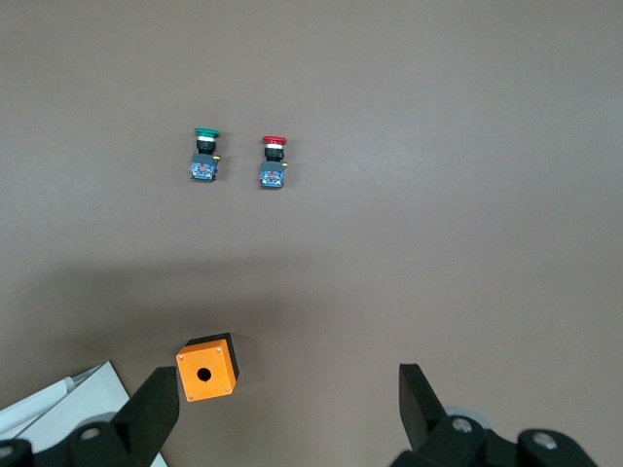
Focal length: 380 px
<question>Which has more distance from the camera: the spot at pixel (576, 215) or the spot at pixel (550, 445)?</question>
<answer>spot at pixel (576, 215)</answer>
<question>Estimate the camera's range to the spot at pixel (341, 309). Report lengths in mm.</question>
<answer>632</answer>
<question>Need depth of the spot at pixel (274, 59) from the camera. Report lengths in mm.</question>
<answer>586</answer>
